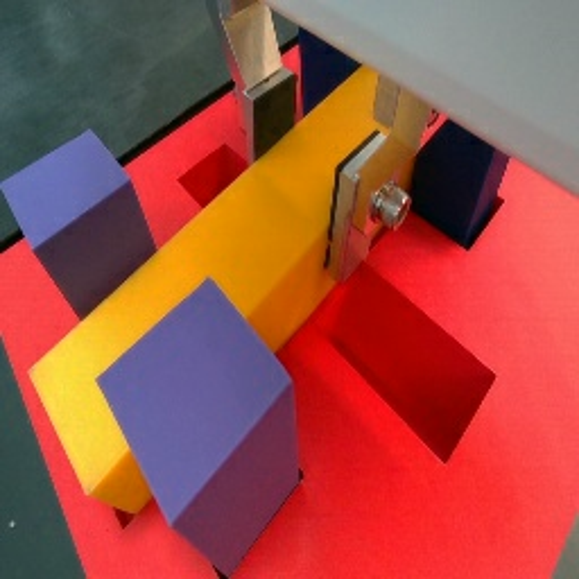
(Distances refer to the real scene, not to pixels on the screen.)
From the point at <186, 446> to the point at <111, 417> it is 1.5 in.
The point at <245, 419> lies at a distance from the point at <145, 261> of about 3.0 in.
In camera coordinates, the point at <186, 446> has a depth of 2.7 in.
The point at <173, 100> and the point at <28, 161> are 4.7 in apart.
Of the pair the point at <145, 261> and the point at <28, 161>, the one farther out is the point at <28, 161>.
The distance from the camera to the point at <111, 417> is 3.8 in.
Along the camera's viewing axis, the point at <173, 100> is 12.4 in out.
